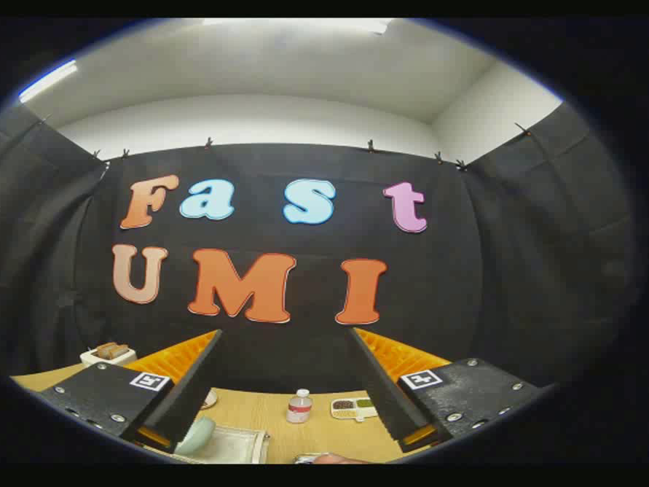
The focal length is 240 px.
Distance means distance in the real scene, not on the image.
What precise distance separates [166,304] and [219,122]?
4.144ft

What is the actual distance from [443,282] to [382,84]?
157.1 cm

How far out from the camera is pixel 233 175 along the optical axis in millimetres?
845

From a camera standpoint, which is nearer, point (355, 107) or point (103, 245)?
point (103, 245)

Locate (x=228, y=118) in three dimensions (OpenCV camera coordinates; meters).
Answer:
(-0.568, -0.930, 1.240)

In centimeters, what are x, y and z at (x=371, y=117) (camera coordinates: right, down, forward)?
(39.0, -104.8, 150.0)

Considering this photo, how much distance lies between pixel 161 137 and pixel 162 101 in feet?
1.652

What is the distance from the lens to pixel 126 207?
0.749 m

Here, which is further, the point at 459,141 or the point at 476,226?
the point at 459,141

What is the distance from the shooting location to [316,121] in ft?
4.514

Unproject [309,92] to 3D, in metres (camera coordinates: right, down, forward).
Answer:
(-0.043, -1.268, 1.419)

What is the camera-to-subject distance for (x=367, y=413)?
20.21 inches

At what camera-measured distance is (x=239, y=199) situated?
0.822m

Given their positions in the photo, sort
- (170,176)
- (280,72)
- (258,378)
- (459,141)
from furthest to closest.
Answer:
(459,141) > (280,72) > (170,176) > (258,378)

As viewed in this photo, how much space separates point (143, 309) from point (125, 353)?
0.707ft

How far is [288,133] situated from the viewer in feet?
4.248

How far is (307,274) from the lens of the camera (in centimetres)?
78.9

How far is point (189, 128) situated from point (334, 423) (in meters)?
1.791

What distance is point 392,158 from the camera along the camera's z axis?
968 millimetres

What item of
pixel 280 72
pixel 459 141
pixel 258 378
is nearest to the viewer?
pixel 258 378

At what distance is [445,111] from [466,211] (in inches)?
50.84

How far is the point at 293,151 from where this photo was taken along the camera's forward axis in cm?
90.8

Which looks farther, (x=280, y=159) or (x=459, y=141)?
(x=459, y=141)
